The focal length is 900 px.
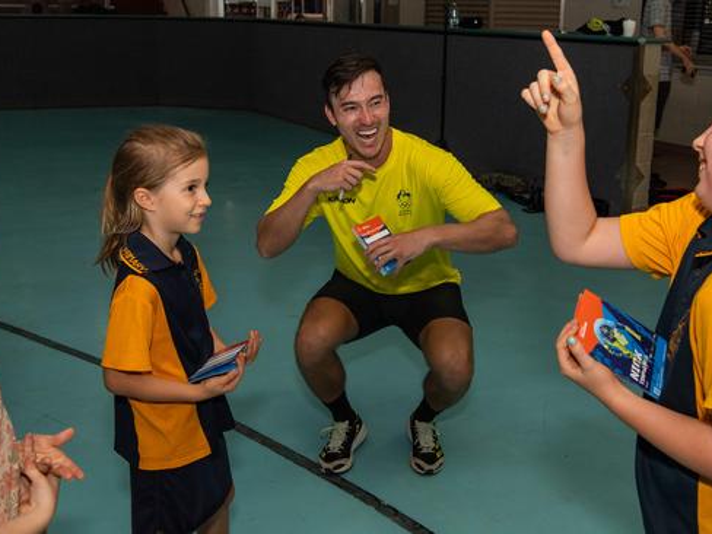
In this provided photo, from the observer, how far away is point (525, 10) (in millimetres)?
12945

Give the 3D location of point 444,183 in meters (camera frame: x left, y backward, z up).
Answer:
(-0.32, -3.31, 0.31)

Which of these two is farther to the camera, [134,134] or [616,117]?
[616,117]

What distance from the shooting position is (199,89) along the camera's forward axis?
1352 centimetres

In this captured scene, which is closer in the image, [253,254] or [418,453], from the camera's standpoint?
[418,453]

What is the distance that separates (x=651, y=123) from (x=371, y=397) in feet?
12.7

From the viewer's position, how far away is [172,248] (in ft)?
7.69

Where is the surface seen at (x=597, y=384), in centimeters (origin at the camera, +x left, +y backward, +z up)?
(-42, -158, -21)

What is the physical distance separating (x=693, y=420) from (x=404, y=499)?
64.7 inches

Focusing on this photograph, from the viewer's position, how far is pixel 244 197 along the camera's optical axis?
300 inches

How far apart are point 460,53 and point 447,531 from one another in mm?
6354

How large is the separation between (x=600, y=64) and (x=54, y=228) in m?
4.26

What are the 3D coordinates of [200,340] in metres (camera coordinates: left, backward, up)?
(0.41, -2.37, -0.19)

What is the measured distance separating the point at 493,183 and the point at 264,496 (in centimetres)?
523

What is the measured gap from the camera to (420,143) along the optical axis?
11.2ft

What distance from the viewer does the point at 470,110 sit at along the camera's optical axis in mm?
8434

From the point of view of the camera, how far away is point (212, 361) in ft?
7.33

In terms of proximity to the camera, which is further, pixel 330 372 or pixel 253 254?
pixel 253 254

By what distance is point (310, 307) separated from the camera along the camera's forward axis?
3.44m

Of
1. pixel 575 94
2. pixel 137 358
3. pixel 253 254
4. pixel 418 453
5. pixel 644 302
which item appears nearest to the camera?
pixel 575 94

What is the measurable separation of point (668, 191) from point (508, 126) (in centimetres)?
148

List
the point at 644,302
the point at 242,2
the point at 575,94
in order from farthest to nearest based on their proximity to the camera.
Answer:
the point at 242,2
the point at 644,302
the point at 575,94

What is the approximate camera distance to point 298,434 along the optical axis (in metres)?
3.53
